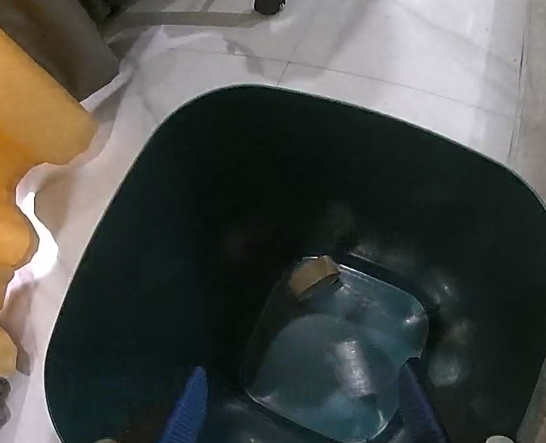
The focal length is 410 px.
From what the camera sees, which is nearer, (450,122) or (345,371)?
(345,371)

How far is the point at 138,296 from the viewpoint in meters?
0.24

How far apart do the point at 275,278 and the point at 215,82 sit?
32.0cm

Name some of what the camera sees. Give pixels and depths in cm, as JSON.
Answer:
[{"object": "small brown scrap", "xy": [313, 276], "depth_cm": 42.4}, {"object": "dark teal bin", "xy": [183, 224], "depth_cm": 26.3}, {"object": "floor", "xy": [383, 31], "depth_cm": 55.4}, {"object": "grey wrapper", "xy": [357, 365], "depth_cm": 40.1}]

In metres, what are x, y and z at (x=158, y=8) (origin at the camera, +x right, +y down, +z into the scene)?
(-0.218, -0.402, 0.678)

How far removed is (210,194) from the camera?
27.4cm

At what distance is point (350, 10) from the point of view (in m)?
0.58

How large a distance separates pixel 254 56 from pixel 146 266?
442 mm

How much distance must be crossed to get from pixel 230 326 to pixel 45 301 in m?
0.34

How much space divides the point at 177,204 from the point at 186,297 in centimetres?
8.1

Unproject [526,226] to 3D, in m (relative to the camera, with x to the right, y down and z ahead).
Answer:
(0.119, 0.000, 0.168)

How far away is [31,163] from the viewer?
56.5 centimetres

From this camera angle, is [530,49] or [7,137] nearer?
[530,49]

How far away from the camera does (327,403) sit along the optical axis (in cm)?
39.4

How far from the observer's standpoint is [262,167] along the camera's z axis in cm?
28.0

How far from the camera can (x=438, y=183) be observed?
0.21 meters

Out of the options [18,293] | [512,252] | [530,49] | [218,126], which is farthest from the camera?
[18,293]

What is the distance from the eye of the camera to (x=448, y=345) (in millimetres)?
330
